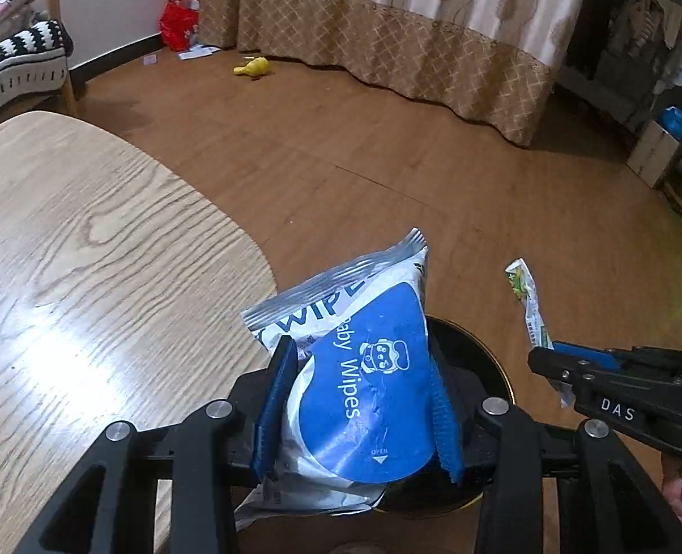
1. What's the extra depth of the surface at (264, 34) beyond the blue-and-white baby wipes packet seen at (363, 376)? (in inches)
54.2
2. What's the extra depth of the surface at (257, 265) beyond the surface at (334, 454)? (in inches)
4.3
3. Next: depth of the surface at (569, 221) minus depth of the surface at (398, 432). (in inches)
37.6
4. Compute the depth of the surface at (63, 259) in camera coordinates. (in inches)
6.6
5. Looking at this photo, what's the depth of the surface at (402, 333)? (in inches)
4.1
6. how far apart the surface at (257, 265) and the blue-and-white baby wipes packet seen at (363, 376)
(in inches)
4.5
7. So how far is the surface at (402, 333) from the surface at (569, 221)? (in inches)
49.2
8. Please give distance of the surface at (264, 34) from the surface at (398, 432). (in inches)
76.8
